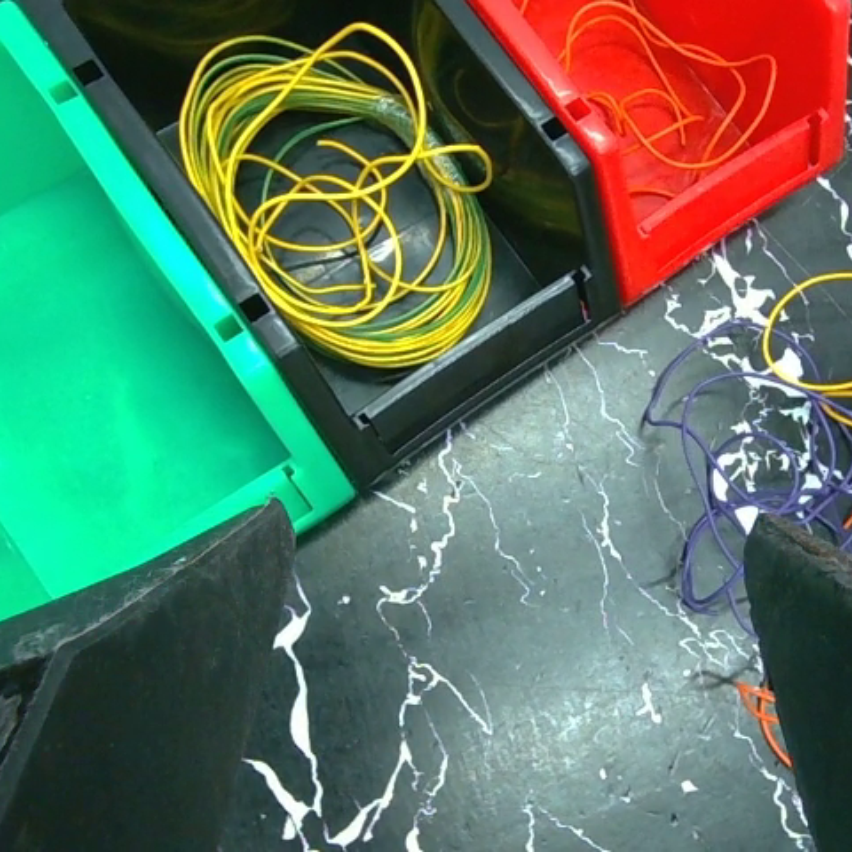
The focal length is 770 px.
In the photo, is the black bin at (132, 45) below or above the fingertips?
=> Above.
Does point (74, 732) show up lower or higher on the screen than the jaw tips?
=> Lower.
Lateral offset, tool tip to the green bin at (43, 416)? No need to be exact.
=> Left by 18 centimetres.
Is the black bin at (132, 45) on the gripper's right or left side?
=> Left.
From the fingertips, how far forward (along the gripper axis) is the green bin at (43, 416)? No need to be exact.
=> 10 centimetres.
